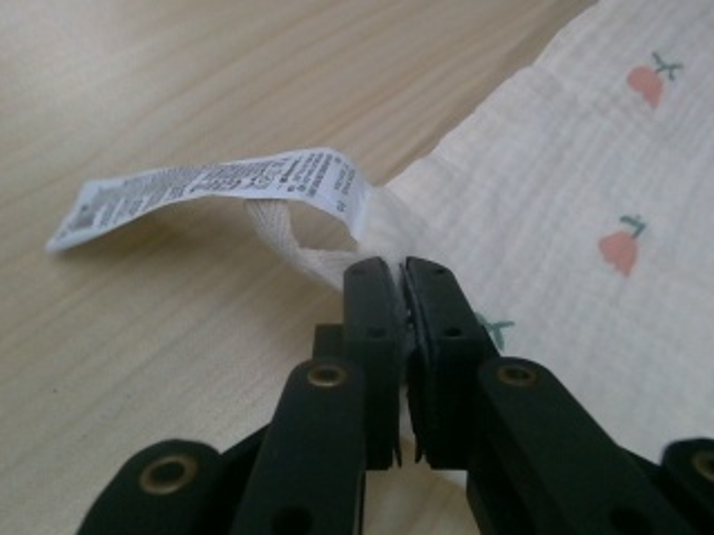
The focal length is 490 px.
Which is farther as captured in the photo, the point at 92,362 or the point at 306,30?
the point at 306,30

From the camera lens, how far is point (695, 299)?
16.3cm

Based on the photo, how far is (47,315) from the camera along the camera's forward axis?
0.126 meters

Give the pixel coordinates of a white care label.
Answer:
(210, 192)

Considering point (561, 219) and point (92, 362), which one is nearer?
point (92, 362)

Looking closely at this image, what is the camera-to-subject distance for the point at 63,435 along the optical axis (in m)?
0.113

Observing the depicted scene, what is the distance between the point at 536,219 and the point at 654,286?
1.80 inches

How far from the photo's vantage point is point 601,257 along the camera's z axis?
0.521ft

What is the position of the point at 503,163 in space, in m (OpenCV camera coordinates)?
(0.051, -0.036, 0.169)

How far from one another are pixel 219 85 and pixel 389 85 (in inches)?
2.55

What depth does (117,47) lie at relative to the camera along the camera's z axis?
17.7 cm

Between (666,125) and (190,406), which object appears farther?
(666,125)

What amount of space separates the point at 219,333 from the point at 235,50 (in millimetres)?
117

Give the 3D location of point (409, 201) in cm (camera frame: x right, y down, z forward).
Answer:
(1.6, -2.0, 15.1)

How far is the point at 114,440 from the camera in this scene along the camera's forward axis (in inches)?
4.50

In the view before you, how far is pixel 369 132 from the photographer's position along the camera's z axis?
17.7cm

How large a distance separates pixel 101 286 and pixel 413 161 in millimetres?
108

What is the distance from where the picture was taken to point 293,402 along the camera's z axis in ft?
0.214
